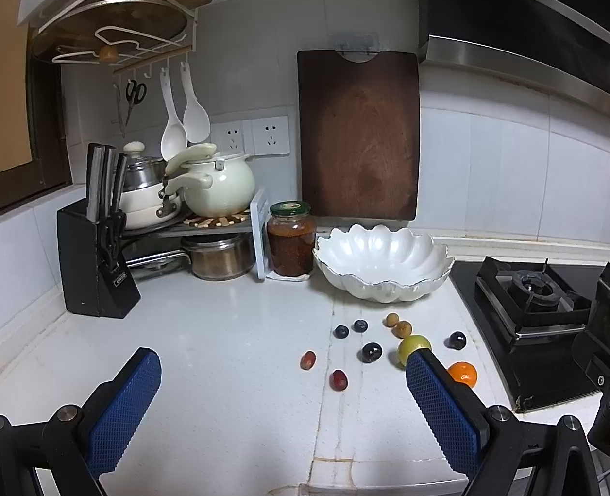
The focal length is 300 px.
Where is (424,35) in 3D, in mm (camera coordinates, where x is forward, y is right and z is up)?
(460, 251, 434)

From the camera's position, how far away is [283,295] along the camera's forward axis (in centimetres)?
57.1

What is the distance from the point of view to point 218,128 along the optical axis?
2.196ft

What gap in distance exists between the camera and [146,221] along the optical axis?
0.565 meters

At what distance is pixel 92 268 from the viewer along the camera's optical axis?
44.1cm

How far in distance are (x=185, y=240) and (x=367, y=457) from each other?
534 millimetres

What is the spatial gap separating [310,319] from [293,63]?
1.823 ft

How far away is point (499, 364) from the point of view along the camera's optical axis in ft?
1.136

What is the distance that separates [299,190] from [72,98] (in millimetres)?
640

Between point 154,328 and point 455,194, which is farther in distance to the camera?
point 455,194

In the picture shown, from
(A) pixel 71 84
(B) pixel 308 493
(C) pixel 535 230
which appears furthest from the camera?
(C) pixel 535 230

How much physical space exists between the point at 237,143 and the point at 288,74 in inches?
8.16

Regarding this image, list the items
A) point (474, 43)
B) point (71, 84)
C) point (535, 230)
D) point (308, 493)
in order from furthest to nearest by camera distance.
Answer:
1. point (535, 230)
2. point (71, 84)
3. point (474, 43)
4. point (308, 493)

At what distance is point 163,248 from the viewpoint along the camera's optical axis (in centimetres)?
69.4

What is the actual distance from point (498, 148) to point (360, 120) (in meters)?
0.359

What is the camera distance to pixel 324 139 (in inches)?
24.88

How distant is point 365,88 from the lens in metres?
0.574

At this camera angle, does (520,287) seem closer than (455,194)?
Yes

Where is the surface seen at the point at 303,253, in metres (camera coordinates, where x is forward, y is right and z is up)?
(0.612, -0.002, -0.011)

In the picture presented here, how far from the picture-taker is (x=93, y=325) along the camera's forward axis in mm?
467

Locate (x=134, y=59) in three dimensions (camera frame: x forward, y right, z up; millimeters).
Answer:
(508, -382, 448)

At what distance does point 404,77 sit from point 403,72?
0.045 feet

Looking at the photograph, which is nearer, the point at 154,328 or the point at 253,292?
the point at 154,328
